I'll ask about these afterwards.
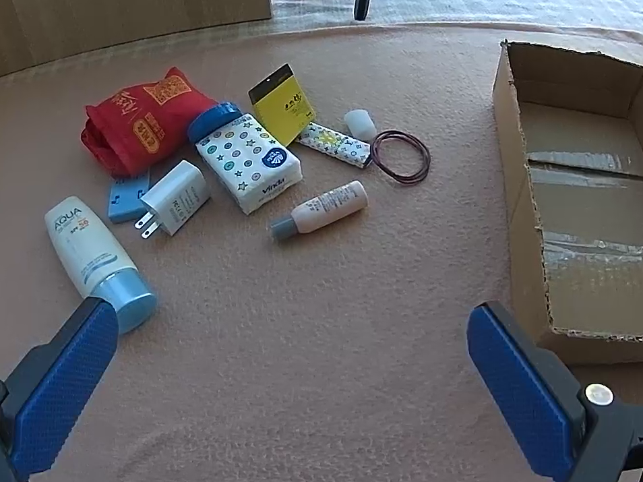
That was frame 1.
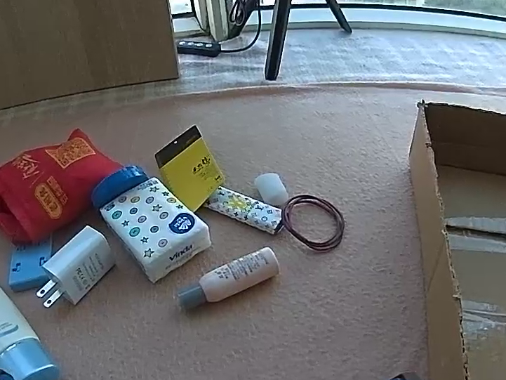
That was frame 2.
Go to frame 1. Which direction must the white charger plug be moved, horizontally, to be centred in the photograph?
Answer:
Right
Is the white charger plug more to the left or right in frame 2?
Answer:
Left
